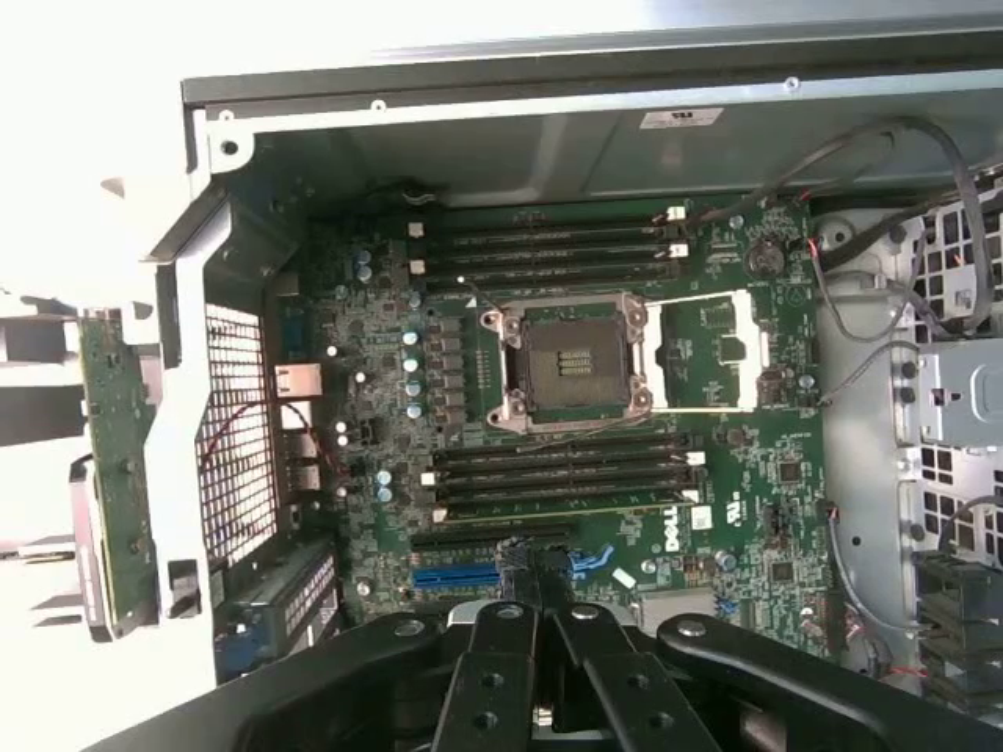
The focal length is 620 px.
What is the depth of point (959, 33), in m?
0.205
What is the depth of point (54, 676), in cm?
36.7
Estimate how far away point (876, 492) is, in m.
0.377
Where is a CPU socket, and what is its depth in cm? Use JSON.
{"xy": [568, 362], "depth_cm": 35.3}
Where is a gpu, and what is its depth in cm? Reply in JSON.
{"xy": [115, 456], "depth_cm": 30.1}
